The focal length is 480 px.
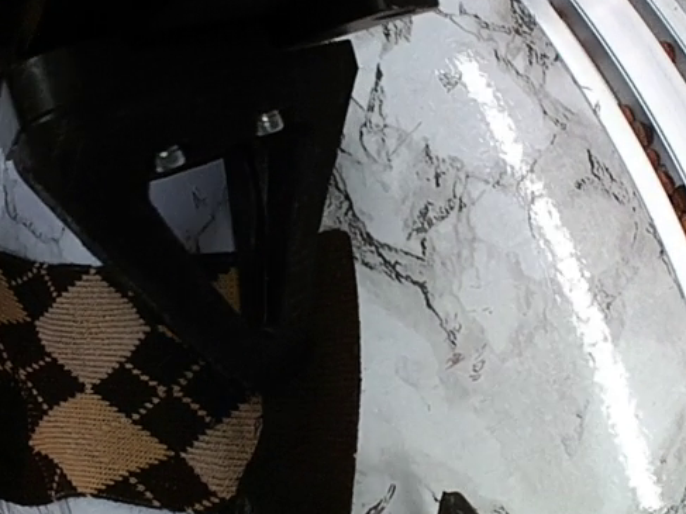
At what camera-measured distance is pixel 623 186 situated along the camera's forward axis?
0.12 m

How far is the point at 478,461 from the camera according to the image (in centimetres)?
11.3

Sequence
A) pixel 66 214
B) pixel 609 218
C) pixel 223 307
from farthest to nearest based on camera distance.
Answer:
pixel 609 218
pixel 223 307
pixel 66 214

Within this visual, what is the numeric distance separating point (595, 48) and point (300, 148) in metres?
0.10

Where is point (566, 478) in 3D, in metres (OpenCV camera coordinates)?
(0.059, 0.058, 0.107)

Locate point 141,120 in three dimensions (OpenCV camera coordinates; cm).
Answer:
(-3.1, -2.1, 6.6)

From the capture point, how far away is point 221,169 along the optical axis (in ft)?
0.46

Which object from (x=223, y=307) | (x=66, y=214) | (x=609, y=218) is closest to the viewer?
(x=66, y=214)

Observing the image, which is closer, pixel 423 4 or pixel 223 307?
pixel 423 4

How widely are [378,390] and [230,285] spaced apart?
0.05m

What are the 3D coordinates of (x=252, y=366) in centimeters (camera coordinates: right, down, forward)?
(-2.1, 2.5, 10.6)

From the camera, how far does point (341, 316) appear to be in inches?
4.88

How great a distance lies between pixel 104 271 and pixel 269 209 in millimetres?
70

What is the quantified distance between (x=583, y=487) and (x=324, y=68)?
0.397ft

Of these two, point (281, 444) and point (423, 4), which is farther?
point (281, 444)

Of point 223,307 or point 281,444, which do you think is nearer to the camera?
point 223,307

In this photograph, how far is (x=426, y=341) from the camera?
0.397 feet

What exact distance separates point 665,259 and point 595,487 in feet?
0.21

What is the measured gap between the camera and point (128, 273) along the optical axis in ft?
0.25

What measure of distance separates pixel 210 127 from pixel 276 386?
6.6 cm

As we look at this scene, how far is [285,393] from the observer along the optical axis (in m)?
0.12

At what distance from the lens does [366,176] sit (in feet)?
0.43

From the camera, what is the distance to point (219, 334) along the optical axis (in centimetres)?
9.6
